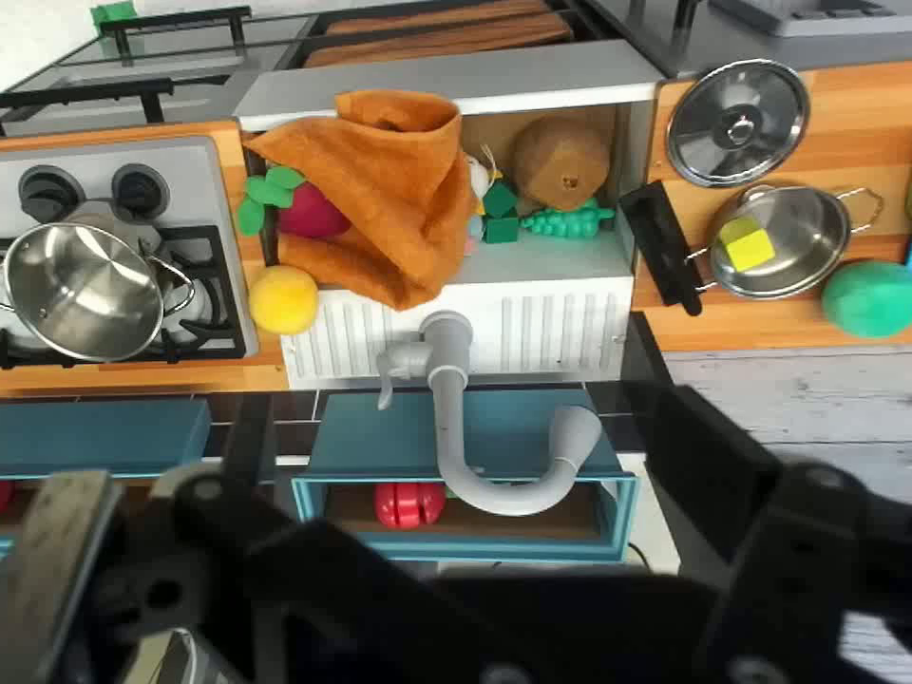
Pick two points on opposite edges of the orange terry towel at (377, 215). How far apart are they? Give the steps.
True size ≈ 18.2 cm
Edge pixels: (343, 94), (404, 308)
Size in pixels = √((404 − 343)² + (308 − 94)²) = 223 px
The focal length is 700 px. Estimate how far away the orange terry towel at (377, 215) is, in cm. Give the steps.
Distance from the camera = focal length × true size ÷ size in pixels = 700 × 18.2 ÷ 223 = 57.1 cm
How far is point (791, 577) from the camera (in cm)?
8.9
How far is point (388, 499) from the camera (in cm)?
54.6
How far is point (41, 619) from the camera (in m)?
0.07
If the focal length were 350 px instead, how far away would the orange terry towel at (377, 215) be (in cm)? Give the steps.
Distance from the camera = focal length × true size ÷ size in pixels = 350 × 18.2 ÷ 223 = 28.6 cm
